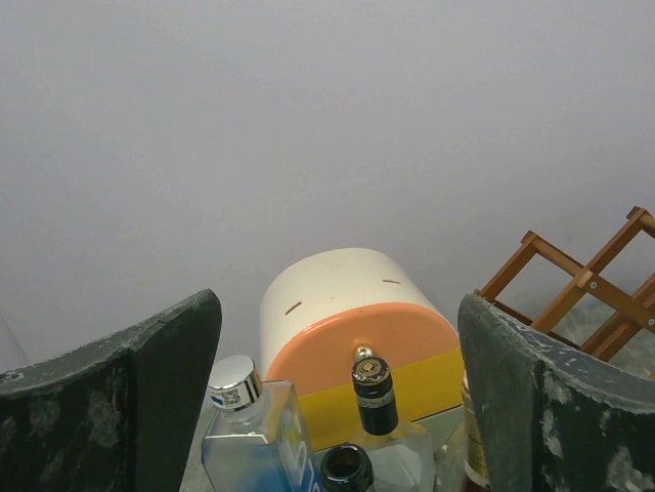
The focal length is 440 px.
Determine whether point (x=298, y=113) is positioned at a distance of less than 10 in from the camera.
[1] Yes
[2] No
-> 2
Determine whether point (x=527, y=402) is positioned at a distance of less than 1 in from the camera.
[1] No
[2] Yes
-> 1
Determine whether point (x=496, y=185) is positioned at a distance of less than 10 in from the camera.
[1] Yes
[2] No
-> 2
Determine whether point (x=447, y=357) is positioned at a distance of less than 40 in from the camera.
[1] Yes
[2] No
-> 1
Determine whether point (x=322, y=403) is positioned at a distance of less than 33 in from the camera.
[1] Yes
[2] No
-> 1
